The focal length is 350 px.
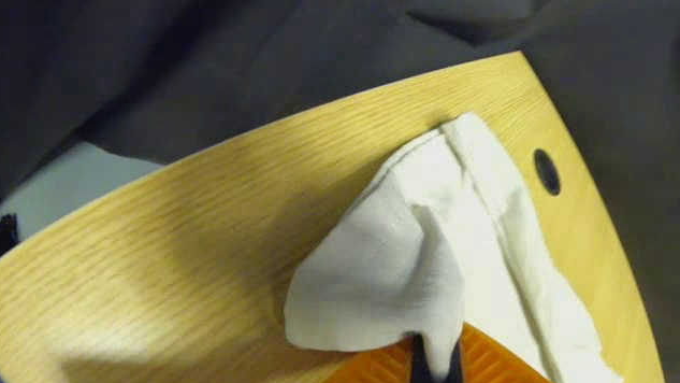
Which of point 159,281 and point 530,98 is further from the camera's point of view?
point 530,98

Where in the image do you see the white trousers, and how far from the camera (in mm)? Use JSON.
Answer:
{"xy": [439, 247], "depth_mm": 153}

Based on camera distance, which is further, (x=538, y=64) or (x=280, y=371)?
(x=538, y=64)

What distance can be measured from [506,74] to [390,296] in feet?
1.143

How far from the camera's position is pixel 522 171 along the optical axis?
0.938 ft

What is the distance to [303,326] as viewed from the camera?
126 millimetres

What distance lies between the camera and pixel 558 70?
0.374 metres

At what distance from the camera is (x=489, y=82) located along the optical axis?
1.040 feet

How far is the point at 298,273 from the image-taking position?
0.452 ft

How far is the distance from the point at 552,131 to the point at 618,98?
0.109m

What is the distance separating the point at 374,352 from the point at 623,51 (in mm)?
455

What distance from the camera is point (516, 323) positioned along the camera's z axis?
0.628 ft

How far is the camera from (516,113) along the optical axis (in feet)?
1.061

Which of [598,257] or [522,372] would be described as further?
[598,257]

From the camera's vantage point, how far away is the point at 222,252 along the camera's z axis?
0.133 meters

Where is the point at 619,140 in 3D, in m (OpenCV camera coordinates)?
(0.366, -0.077, 0.341)

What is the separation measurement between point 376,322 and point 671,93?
0.440m

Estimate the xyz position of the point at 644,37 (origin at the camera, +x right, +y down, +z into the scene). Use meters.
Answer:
(0.346, -0.216, 0.249)
